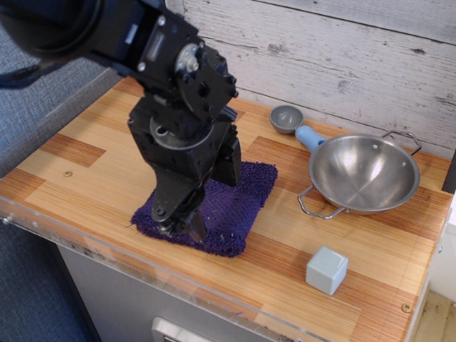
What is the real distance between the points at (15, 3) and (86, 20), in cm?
2.6
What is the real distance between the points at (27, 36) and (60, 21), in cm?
1.6
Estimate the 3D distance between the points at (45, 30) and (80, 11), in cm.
1.5
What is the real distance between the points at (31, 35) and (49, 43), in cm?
0.7
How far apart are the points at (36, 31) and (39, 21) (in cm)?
0.8
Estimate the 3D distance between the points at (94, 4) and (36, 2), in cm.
2.0
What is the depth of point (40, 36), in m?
0.176
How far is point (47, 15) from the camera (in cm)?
16.5
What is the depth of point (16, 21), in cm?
17.9
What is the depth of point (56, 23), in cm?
17.0
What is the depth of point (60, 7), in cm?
16.9
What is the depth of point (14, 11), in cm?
16.2
